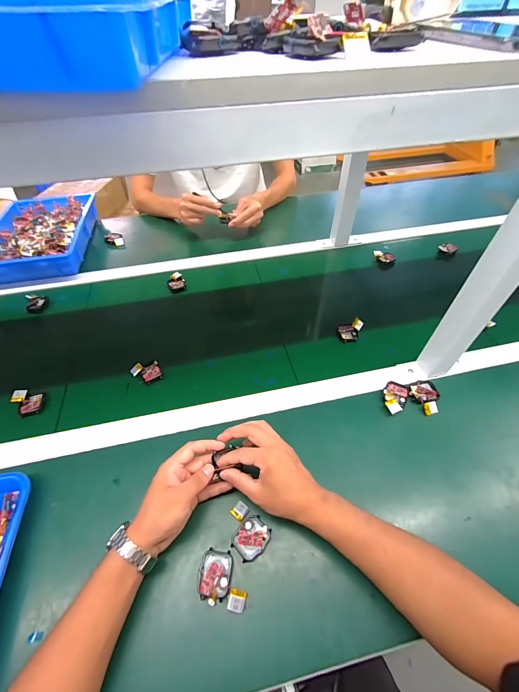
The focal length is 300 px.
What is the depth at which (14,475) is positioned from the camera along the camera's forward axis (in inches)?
16.25

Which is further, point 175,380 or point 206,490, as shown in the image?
point 175,380

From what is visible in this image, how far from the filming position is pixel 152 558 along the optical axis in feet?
1.117

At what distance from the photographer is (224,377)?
53.4cm

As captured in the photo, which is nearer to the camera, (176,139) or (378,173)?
(176,139)

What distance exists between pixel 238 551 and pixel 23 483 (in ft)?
0.992

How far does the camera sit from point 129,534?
33.8 cm

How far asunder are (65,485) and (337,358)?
49.7cm

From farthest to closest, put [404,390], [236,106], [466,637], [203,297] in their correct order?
[203,297] → [404,390] → [466,637] → [236,106]

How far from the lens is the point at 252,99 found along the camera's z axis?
21.8cm

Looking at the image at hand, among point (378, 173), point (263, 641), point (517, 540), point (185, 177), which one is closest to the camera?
point (263, 641)

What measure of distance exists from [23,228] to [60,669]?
0.910m

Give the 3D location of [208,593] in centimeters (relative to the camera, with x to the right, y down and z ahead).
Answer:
(-5.8, 28.2, 34.1)

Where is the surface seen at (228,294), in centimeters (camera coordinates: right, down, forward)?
(-12.1, -20.1, 116.0)

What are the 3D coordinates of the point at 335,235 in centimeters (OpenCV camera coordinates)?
(19.6, -28.7, 77.6)

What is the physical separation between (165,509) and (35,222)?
86.6 cm

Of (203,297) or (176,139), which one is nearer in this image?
(176,139)

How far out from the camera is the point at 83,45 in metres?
0.158

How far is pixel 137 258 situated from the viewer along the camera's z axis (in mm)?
841

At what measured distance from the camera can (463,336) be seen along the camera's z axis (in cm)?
44.8

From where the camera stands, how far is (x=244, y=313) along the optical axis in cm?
118.6

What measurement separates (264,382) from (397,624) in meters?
0.341

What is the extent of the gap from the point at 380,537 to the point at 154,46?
1.518 feet
